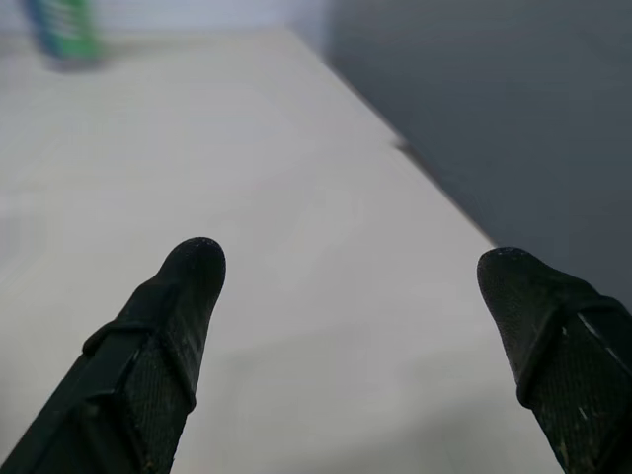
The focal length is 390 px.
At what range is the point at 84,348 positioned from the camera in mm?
64

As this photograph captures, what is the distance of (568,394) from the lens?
67 millimetres

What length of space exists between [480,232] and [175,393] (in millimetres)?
235

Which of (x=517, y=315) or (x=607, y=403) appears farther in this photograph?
(x=517, y=315)

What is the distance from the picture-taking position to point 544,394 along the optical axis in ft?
0.241

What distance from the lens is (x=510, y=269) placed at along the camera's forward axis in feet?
0.290

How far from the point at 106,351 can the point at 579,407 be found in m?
0.078

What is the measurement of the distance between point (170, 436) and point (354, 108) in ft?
1.300

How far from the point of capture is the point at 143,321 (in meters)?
0.066

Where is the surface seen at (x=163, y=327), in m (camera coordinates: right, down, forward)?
(-0.025, 0.015, 0.066)

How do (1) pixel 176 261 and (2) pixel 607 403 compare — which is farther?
(1) pixel 176 261

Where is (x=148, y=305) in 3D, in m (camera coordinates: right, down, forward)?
(-0.029, 0.012, 0.070)

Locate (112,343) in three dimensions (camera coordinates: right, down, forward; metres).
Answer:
(-0.032, 0.017, 0.063)

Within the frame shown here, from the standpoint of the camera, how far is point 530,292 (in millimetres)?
78

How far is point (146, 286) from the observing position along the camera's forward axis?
76mm

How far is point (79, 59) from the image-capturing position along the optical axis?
0.419 metres

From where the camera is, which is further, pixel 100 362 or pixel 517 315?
pixel 517 315

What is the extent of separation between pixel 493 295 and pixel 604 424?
0.037 meters

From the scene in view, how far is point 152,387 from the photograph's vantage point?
0.063 m

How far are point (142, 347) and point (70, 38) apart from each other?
0.469 meters
